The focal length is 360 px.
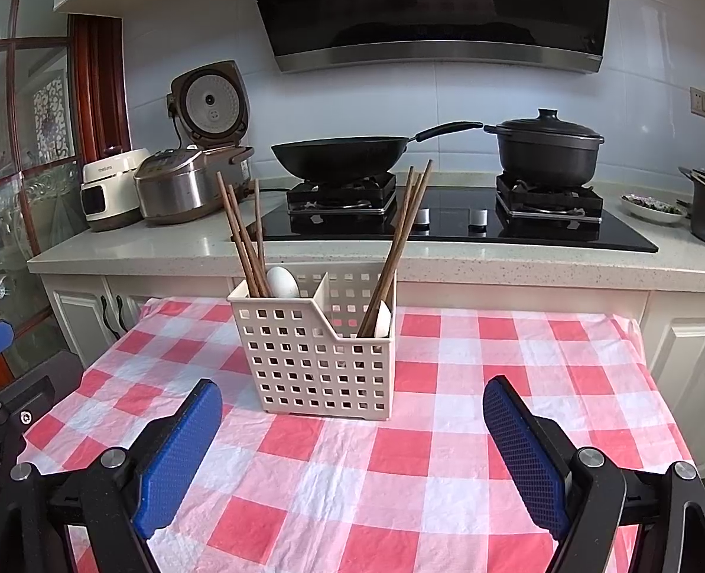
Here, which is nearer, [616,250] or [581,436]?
[581,436]

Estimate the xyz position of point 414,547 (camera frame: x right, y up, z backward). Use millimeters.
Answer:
(49, -206, -230)

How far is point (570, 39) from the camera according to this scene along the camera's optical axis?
0.66 m

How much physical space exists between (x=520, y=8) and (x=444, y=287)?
746 mm

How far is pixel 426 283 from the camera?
548 millimetres

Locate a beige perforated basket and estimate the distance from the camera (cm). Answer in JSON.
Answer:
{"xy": [319, 358], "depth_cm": 33.7}

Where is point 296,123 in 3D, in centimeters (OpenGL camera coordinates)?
(-17.6, 51.2, -105.4)

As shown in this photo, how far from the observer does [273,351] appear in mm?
342

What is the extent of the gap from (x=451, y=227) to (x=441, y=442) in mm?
402

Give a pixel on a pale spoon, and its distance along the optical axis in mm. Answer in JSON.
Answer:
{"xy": [384, 320], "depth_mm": 314}

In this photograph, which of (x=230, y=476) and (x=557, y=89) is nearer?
(x=230, y=476)

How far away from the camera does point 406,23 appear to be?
741 mm

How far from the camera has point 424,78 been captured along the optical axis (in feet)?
3.00

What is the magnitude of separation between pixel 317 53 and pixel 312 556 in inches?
41.64

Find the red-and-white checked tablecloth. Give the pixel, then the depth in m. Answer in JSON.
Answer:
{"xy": [381, 488], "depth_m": 0.288}

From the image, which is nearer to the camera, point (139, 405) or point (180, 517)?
point (180, 517)

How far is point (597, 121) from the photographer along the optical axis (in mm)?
835

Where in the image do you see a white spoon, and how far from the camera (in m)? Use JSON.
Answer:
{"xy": [283, 282], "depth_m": 0.379}

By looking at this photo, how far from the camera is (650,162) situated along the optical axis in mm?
829

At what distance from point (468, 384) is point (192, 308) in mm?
501

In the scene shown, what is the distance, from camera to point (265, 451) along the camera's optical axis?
336 mm
